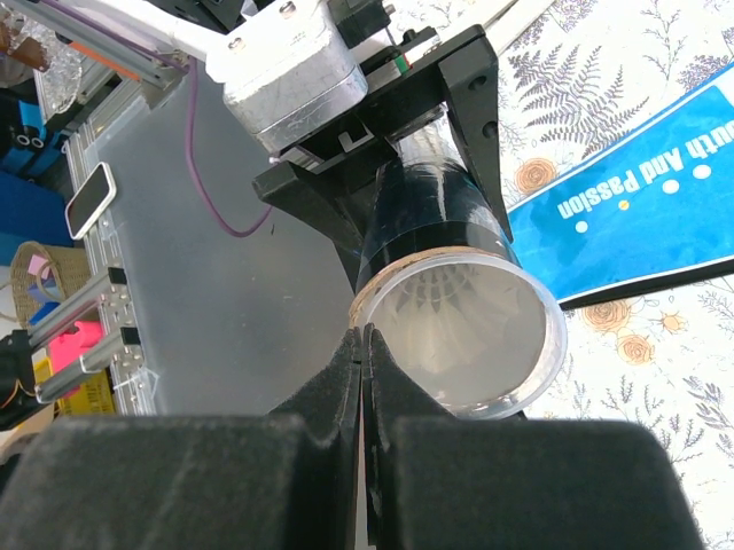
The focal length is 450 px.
> Report the depth value at the white shuttlecock at pixel <453, 292>. Answer in a sentence.
Seen from the camera, the white shuttlecock at pixel <453, 292> lies at a depth of 16.4 cm.
> How far does the surface at <41, 485> lie from the point of view of this shot? Answer in a sentence.
The distance from the camera to the surface at <41, 485> comes out to 3.1 cm.
> The surface at <689, 140> closer than 20 cm to the lens?
No
> Please report the distance between the lens and the surface at <507, 394>. Answer in a sentence.
The surface at <507, 394> lies at roughly 16.1 cm from the camera.
